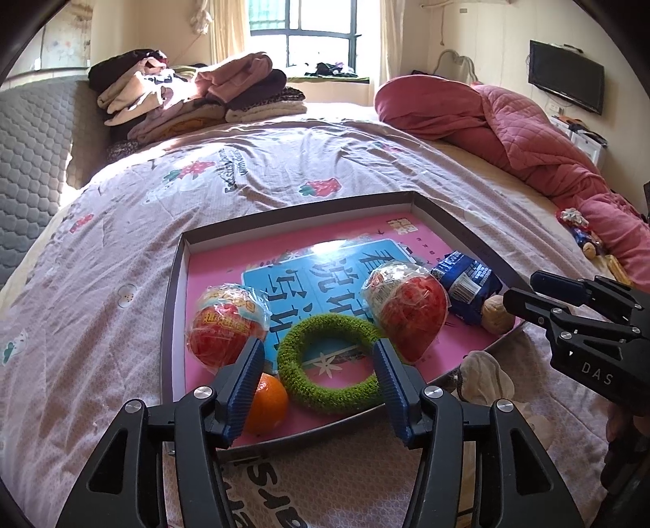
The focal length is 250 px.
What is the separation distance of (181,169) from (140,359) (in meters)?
0.449

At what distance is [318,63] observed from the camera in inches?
84.40

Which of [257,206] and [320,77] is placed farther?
[320,77]

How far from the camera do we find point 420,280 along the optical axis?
0.511ft

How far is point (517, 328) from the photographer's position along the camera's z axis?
15.0 cm

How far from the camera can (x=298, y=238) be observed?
0.276 m

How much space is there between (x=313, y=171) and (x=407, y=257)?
26.1 centimetres

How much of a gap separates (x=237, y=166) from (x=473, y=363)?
0.485 m

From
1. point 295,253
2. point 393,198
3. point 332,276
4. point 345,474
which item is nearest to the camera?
point 345,474

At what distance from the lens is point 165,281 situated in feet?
0.747

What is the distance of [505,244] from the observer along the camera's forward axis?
266 mm

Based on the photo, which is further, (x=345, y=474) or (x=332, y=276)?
(x=332, y=276)

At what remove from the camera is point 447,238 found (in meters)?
0.270

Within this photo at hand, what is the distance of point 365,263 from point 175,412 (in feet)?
0.697

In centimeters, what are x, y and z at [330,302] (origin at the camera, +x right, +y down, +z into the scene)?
(0.7, 2.0, 20.8)

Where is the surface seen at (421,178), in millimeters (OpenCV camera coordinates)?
(185, -186, 411)

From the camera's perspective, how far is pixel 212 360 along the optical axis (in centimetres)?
13.0
